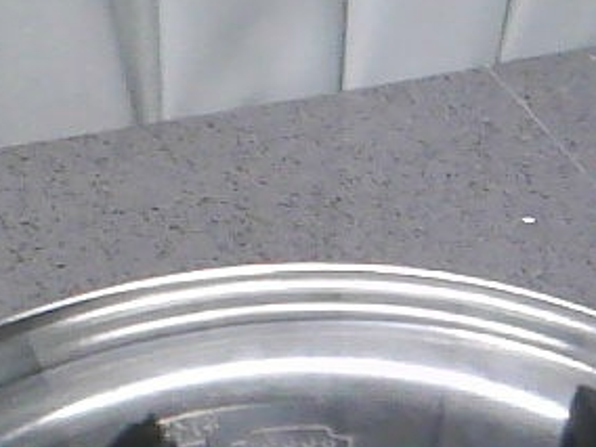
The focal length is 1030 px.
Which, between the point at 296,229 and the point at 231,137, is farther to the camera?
the point at 231,137

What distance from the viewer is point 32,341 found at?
0.20 meters

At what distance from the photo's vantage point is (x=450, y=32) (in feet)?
1.78

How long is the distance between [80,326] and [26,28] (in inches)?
10.99

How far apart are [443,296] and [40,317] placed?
8.1 centimetres

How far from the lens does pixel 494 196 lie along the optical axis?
0.47 m

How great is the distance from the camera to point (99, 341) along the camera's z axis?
0.21 metres

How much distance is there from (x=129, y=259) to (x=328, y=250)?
8.3 centimetres

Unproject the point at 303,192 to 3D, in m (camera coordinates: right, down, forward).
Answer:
(0.003, -0.014, 0.471)

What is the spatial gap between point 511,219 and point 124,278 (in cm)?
17.1

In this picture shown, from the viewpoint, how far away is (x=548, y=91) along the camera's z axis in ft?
1.79

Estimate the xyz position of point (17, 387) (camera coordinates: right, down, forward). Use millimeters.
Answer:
(-53, 31, 201)

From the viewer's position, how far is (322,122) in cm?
51.6

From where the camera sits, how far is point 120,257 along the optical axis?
1.424ft

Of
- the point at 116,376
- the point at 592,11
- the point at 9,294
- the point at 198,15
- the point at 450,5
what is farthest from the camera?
the point at 592,11

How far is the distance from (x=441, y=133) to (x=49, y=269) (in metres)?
0.20

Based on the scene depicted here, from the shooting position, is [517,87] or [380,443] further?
[517,87]

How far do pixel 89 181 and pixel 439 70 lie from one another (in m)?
0.20

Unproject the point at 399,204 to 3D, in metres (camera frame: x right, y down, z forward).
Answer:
(0.046, -0.009, 0.466)

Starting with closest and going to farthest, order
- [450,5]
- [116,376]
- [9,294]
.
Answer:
[116,376] < [9,294] < [450,5]

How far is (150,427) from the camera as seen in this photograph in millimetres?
115

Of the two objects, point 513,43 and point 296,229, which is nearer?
point 296,229

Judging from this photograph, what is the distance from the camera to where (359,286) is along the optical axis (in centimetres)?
21.5
